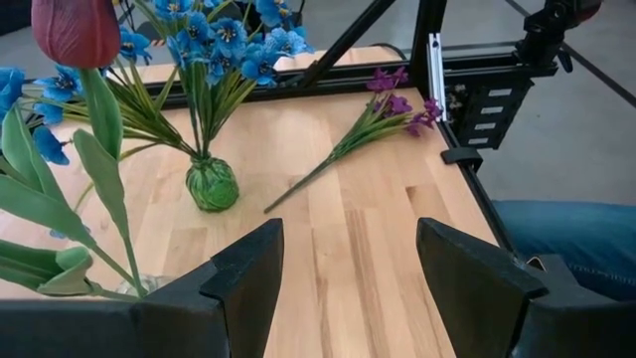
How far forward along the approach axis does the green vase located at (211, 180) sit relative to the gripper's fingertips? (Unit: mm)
300 mm
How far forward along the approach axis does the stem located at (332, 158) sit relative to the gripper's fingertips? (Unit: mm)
391 mm
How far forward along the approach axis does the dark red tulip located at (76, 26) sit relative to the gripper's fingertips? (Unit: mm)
59 mm
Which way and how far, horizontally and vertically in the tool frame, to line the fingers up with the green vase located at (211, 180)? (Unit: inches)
left 6.1 in, down 3.4 in
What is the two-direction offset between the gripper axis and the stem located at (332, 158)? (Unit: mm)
right 7 mm, down 82 mm
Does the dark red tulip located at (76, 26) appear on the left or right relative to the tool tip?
left
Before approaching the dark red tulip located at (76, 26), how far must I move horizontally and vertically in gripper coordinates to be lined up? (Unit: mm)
left 118 mm, up 72 mm
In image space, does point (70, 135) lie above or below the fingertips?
above
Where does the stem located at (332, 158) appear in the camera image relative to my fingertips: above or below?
above
